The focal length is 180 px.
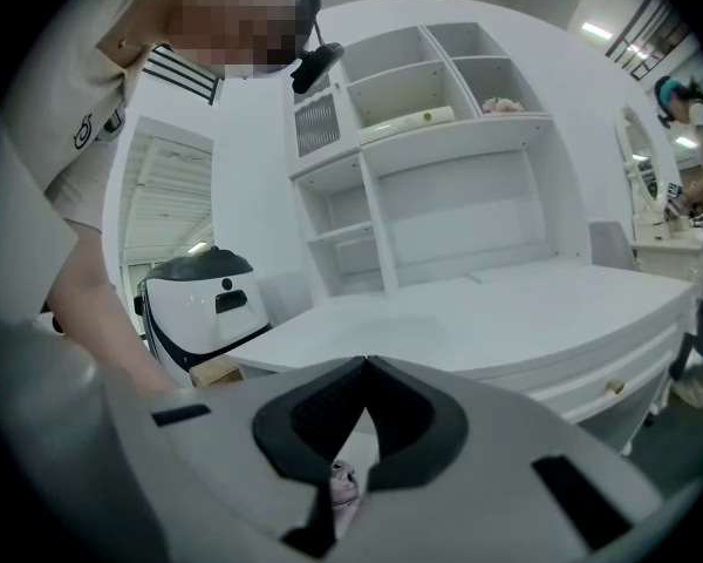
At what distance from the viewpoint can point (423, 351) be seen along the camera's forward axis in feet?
0.766

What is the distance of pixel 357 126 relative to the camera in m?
0.505

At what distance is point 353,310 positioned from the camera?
0.525 meters

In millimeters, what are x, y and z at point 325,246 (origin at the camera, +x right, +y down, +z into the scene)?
(-113, -146, 743)

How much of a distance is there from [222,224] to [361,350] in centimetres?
152.7

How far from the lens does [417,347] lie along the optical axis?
0.810 ft

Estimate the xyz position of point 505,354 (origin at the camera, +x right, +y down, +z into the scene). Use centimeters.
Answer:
(18.5, 9.3, 16.4)

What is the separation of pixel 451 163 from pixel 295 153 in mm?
636

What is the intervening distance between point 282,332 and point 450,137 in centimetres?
78.9

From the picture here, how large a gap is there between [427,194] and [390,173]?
18.5cm

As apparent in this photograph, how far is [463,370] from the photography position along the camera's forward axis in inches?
6.71

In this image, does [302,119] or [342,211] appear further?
[342,211]

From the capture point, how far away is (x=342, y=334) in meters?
0.360

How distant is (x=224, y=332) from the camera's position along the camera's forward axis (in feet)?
2.148

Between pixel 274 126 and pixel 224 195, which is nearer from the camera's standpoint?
pixel 274 126

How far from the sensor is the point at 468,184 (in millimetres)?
583

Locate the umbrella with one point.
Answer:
(342, 488)

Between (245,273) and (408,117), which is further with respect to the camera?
(245,273)
